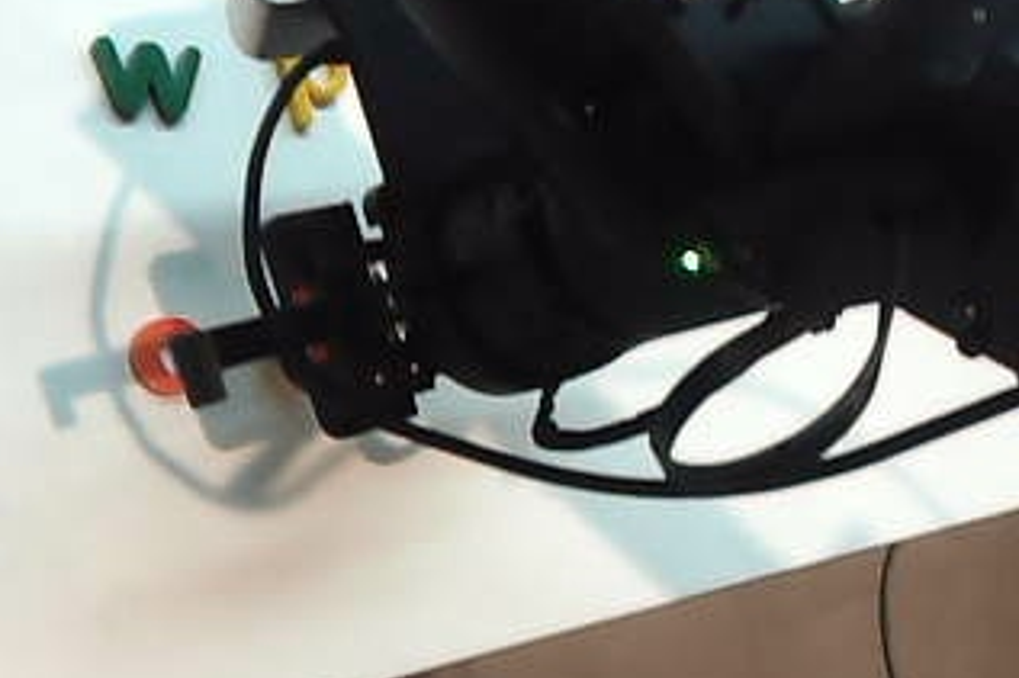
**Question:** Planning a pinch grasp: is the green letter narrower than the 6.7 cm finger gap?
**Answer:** yes

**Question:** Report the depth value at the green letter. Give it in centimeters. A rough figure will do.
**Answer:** Maybe 45 cm.

